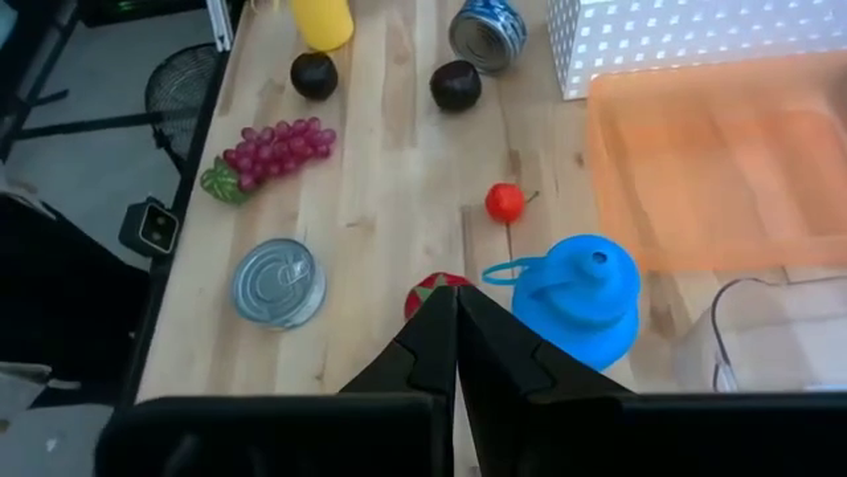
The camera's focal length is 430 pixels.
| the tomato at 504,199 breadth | 4 cm. |
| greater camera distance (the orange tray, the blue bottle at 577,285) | The orange tray. |
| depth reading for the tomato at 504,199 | 40 cm. |
